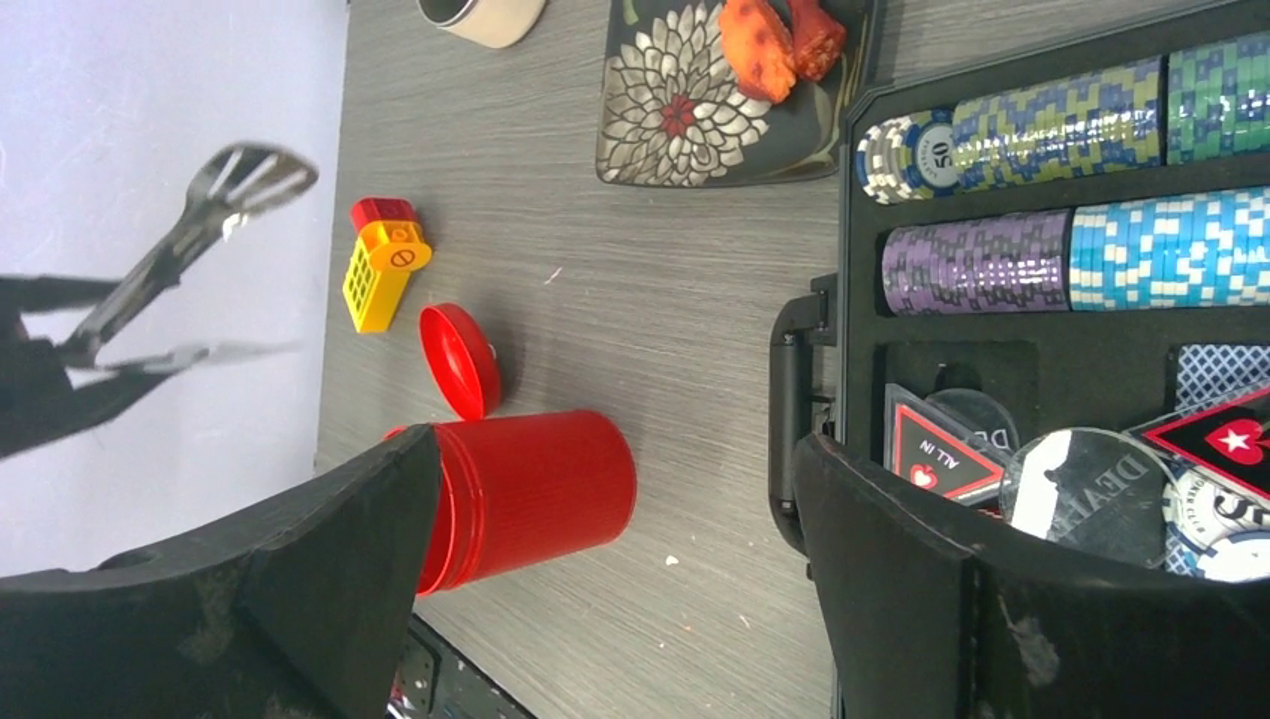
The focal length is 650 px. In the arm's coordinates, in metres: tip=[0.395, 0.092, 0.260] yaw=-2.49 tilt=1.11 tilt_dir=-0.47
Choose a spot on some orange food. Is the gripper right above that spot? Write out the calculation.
Orange food: at (752, 29)
Going straight down, the gripper lands at: (902, 425)
Gap right in the picture ~ -0.081 m
Gap up in the picture ~ 0.228 m
Picture right, in the arm's axes = (cos(yaw), sin(yaw)) = (cos(-2.49), sin(-2.49)) = (-0.795, -0.606)
Picture up, in the arm's axes = (-sin(yaw), cos(yaw)) = (0.606, -0.795)
Move = gap right * picture right + gap up * picture up = -0.081 * (-0.795, -0.606) + 0.228 * (0.606, -0.795) = (0.203, -0.132) m
New position = tip + move = (0.395, 0.092) + (0.203, -0.132) = (0.598, -0.040) m
Distance to move = sqrt(0.203**2 + (-0.132)**2) = 0.242 m
Lined up (within 0.02 m)? 0.242 >= 0.02, so no
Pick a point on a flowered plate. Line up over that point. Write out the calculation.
Flowered plate: at (689, 135)
Going straight down, the gripper lands at: (902, 425)
Gap right in the picture ~ -0.140 m
Gap up in the picture ~ 0.187 m
Picture right, in the arm's axes = (cos(yaw), sin(yaw)) = (cos(-2.49), sin(-2.49)) = (-0.795, -0.606)
Picture up, in the arm's axes = (-sin(yaw), cos(yaw)) = (0.606, -0.795)
Move = gap right * picture right + gap up * picture up = -0.140 * (-0.795, -0.606) + 0.187 * (0.606, -0.795) = (0.225, -0.064) m
New position = tip + move = (0.395, 0.092) + (0.225, -0.064) = (0.620, 0.028) m
Distance to move = sqrt(0.225**2 + (-0.064)**2) = 0.234 m
Lined up before the move (within 0.02 m)? 0.234 >= 0.02, so no
